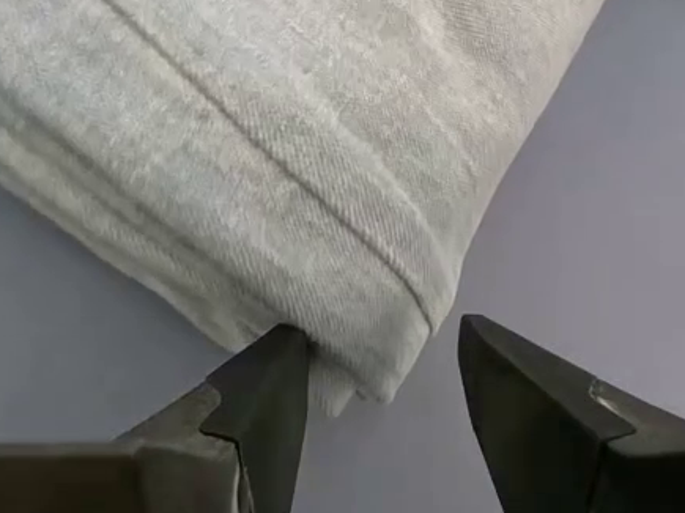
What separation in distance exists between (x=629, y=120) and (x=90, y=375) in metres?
0.214

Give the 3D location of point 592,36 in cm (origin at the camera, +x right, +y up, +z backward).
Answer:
(10.5, 9.2, -21.1)

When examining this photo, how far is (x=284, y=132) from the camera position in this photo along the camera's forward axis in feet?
0.337

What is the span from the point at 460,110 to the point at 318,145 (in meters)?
0.037

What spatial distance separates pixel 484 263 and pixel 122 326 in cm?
10.9

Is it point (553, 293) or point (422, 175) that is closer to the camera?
point (422, 175)

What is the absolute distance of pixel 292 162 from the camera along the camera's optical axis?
0.103 m

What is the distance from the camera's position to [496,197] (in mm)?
174

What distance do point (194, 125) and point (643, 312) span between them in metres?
0.168

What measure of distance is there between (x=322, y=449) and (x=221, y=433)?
80 millimetres

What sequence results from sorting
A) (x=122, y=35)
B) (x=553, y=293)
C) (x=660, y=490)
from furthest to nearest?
(x=553, y=293) → (x=122, y=35) → (x=660, y=490)

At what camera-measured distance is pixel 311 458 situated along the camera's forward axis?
13.2cm

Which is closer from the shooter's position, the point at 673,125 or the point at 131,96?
the point at 131,96

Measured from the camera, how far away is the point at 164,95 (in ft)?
0.334

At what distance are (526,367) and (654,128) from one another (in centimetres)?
18.1

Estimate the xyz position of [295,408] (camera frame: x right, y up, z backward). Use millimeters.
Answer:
(-8, -26, -88)

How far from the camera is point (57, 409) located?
4.55 inches

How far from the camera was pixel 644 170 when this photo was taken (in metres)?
0.203

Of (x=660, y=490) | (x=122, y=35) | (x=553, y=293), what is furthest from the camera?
(x=553, y=293)

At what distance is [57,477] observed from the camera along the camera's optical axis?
35mm

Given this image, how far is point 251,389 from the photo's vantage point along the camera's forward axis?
0.072 meters

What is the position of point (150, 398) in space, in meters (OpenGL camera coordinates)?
(-0.047, -0.034, -0.123)
